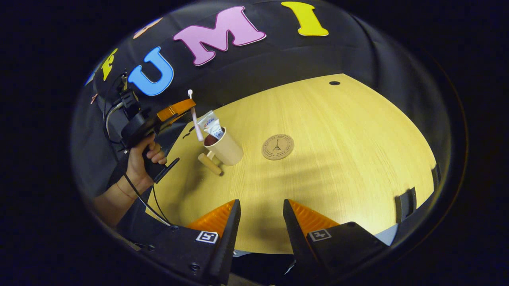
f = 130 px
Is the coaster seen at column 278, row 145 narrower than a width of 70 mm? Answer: Nope.
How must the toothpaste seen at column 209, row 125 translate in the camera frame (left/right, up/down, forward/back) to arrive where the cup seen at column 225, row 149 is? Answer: Right 35 mm; down 67 mm; forward 29 mm.
